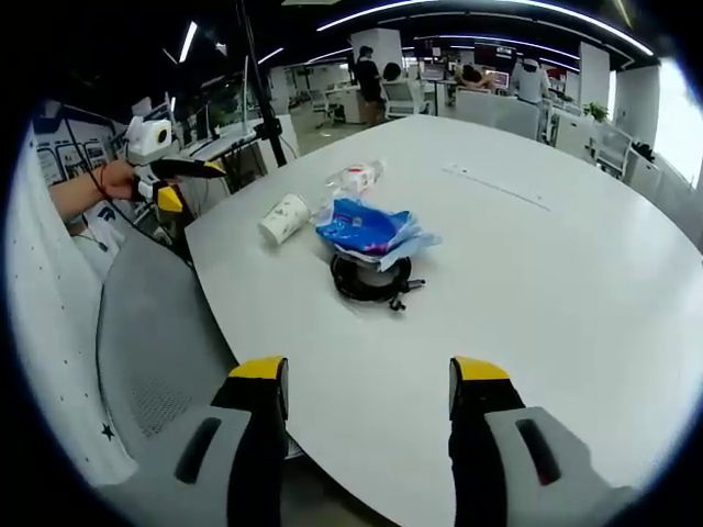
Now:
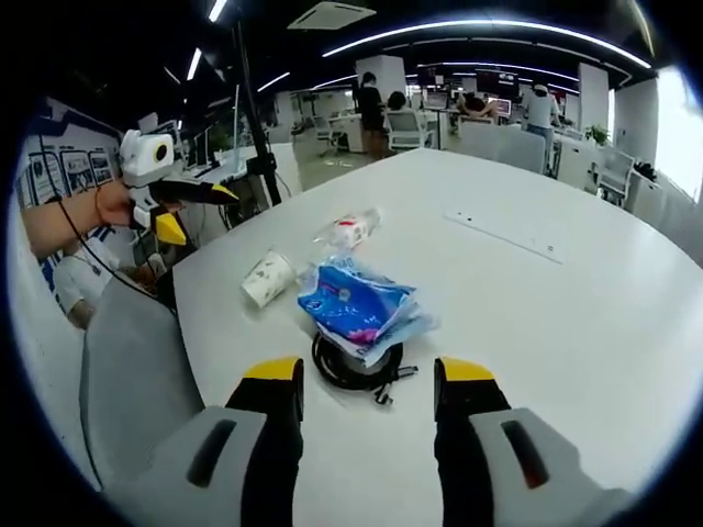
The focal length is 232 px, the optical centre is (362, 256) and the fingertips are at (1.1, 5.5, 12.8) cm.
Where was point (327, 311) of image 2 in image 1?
[343, 235]
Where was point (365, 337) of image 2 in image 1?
[378, 249]
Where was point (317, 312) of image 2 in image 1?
[335, 236]
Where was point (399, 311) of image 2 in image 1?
[405, 227]
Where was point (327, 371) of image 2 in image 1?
[343, 290]
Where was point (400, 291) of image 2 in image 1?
[406, 212]
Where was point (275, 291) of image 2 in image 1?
[292, 228]
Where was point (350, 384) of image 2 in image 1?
[364, 296]
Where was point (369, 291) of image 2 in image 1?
[379, 216]
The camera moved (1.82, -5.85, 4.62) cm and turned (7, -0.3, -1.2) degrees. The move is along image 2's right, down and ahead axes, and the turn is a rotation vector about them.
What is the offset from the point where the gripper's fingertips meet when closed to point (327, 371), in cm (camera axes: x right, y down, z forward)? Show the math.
Match in image 1: (343, 290)
Lens distortion: too large to triangulate
Estimated depth ≈ 24.4 cm
Right of the camera ≈ -4.1 cm
Down from the camera ≈ 13.4 cm
From the fingertips = (right, down, depth) − fingertips = (-4.1, 13.4, 24.4) − (1.1, 5.5, 12.8) = (-5.2, 7.9, 11.6) cm
If I closed now, would that point be between the fingertips? no
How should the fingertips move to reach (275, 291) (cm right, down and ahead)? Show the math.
Match in image 1: (292, 228)
Lens distortion: too large to triangulate
Estimated depth ≈ 34.2 cm
Right of the camera ≈ -13.7 cm
Down from the camera ≈ 5.5 cm
From the fingertips = (right, down, depth) − fingertips = (-13.7, 5.5, 34.2) − (1.1, 5.5, 12.8) = (-14.8, 0.0, 21.4) cm
If I closed now, would that point be between the fingertips? no
